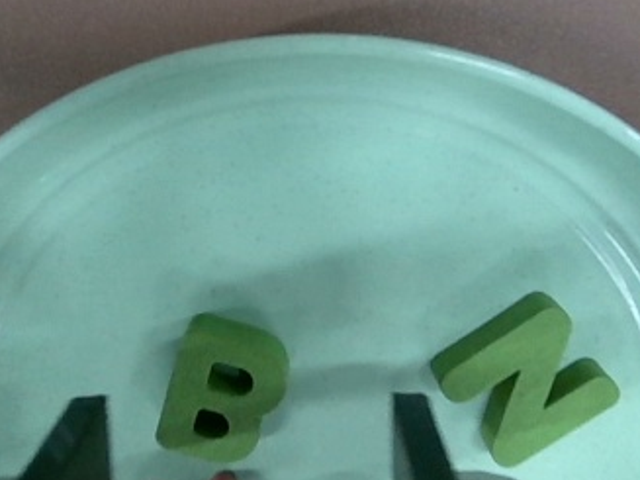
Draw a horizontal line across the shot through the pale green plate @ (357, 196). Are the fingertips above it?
no
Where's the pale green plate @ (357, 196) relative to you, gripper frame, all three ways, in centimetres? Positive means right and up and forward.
2.3, 5.1, 0.1
